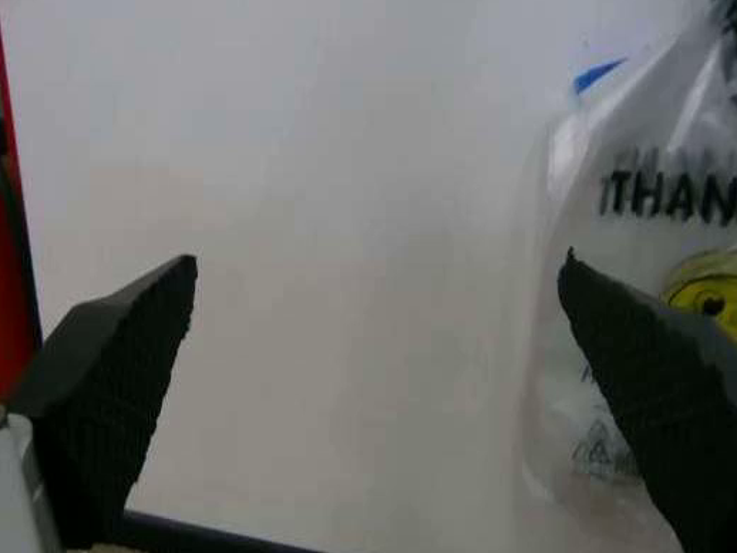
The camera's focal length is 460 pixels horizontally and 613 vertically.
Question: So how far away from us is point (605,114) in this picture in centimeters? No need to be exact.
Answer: 40 cm.

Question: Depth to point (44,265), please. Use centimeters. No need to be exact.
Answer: 56 cm.

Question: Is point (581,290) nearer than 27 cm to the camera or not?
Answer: Yes.

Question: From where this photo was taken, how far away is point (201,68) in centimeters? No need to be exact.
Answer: 49 cm.

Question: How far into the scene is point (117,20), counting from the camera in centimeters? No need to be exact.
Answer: 48 cm.

